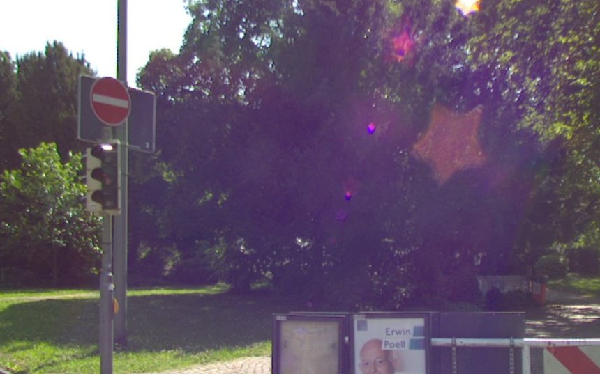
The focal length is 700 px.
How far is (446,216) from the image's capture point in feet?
52.7

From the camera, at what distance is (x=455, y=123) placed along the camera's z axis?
16.7 metres

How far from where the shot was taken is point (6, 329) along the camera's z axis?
1485 centimetres

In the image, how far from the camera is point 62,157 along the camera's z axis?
3463cm

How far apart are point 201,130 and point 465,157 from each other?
24.2ft

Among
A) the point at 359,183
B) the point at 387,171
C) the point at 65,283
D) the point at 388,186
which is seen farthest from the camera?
the point at 65,283

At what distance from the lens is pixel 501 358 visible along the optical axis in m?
5.40

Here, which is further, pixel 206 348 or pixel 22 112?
pixel 22 112

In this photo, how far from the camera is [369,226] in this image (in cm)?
1755

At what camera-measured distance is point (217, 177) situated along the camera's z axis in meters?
20.2

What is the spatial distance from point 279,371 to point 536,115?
21.0 meters

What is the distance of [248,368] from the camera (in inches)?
376

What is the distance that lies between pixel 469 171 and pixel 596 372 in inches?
532

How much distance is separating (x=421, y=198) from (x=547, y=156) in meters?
7.20

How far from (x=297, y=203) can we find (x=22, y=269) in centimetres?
2811

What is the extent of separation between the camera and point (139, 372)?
9.24 metres

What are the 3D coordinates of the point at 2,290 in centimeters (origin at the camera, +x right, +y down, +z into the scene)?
(-1262, 427, 2955)

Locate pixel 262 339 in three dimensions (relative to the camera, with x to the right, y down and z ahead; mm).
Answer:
(-656, 2658, 12282)

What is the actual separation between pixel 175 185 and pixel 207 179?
3.49m

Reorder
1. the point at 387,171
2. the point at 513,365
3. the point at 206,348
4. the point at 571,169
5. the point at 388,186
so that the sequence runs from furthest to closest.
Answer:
the point at 571,169 > the point at 387,171 > the point at 388,186 > the point at 206,348 > the point at 513,365

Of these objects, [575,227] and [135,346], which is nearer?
[135,346]

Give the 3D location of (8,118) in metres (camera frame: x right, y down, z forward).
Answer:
(-13.76, -3.11, 33.81)
